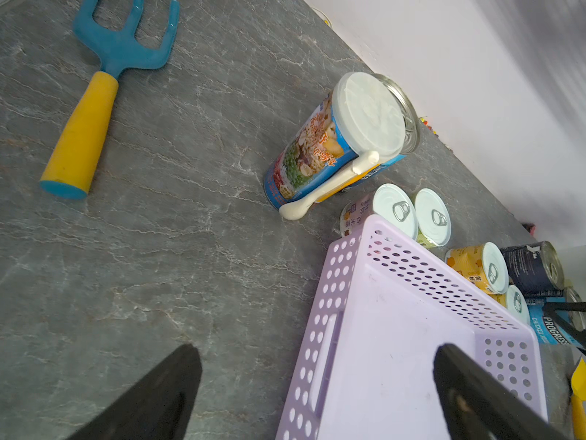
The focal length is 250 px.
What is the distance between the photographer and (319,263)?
11.42 inches

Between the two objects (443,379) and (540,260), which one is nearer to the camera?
(443,379)

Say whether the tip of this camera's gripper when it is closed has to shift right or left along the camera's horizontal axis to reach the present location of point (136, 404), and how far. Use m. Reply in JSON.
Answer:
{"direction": "left", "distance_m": 0.053}

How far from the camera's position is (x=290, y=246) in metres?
0.28

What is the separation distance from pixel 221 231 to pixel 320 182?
0.11m

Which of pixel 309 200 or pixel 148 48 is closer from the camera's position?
pixel 309 200

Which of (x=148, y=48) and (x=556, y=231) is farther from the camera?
(x=556, y=231)

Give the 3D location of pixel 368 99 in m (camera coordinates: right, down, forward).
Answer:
(0.056, -0.082, 0.174)

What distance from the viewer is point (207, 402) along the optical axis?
0.21 m

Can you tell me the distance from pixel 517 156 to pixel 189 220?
0.66m

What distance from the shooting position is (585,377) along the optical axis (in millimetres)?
522

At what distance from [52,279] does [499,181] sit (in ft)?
2.59

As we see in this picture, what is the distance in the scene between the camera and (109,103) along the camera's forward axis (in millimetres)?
219

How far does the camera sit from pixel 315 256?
0.29 meters

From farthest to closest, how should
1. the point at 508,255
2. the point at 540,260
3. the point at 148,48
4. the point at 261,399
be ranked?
the point at 508,255, the point at 540,260, the point at 148,48, the point at 261,399

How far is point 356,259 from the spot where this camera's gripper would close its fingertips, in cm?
12.8

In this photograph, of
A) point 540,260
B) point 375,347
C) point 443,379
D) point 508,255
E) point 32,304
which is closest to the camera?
point 443,379

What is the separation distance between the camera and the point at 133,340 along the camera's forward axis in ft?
0.65

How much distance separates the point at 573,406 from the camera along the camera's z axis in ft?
1.60

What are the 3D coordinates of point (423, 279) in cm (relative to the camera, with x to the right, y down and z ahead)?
(17.0, 7.2, 30.6)

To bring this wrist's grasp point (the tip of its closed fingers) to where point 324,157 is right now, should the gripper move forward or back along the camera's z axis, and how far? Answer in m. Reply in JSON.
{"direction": "forward", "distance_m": 0.094}

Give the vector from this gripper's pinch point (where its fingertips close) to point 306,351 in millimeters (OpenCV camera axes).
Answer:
(6, 70, 145)

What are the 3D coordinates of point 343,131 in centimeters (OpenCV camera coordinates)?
(3.5, -5.6, 16.5)

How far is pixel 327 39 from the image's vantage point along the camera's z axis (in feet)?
1.33

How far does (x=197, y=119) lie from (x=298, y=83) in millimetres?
159

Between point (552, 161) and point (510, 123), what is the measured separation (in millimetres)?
141

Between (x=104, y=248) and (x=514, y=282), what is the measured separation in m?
0.56
